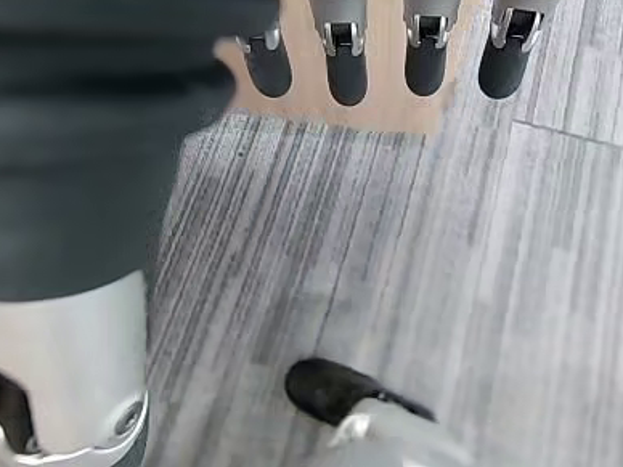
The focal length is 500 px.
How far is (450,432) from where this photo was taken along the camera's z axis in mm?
593

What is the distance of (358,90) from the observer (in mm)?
176

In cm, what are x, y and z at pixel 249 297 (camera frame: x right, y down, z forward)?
(-7.7, 7.8, 63.3)

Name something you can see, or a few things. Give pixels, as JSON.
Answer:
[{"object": "grey carpet", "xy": [610, 281]}]

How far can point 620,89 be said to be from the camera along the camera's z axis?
716 millimetres

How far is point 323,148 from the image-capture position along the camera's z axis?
684 millimetres

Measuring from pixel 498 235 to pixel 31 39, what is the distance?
0.67 meters

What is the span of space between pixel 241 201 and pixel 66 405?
0.60 metres

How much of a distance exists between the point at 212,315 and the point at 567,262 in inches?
17.91

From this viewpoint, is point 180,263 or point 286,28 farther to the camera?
point 180,263

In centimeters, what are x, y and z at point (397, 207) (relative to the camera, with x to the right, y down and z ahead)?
(11.3, -3.6, 66.4)

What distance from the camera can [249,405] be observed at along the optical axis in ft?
1.97

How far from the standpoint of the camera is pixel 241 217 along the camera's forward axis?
2.161ft

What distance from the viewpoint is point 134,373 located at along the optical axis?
0.07 m

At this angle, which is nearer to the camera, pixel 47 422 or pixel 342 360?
pixel 47 422

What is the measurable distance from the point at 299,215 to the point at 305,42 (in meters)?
0.24

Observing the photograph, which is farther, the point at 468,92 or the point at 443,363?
the point at 468,92

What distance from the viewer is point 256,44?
0.439ft
